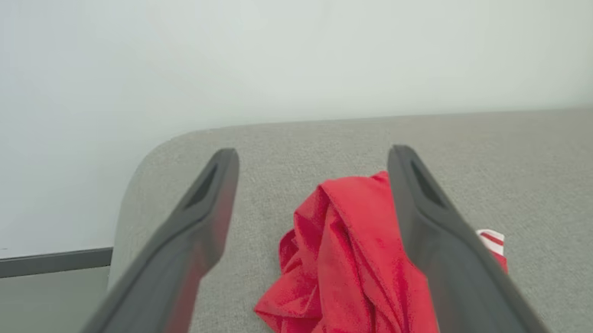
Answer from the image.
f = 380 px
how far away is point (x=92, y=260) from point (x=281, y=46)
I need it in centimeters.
Roughly 48.4 centimeters.
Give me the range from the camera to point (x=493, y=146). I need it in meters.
About 0.389 meters from the camera.
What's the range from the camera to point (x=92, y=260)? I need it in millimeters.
Its depth is about 651 millimeters.
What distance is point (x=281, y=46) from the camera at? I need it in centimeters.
About 51.0 centimeters from the camera.
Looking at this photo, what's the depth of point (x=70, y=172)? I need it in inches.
Point (x=70, y=172) sits about 23.3 inches away.
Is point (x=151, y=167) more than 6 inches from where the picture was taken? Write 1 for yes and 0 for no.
1
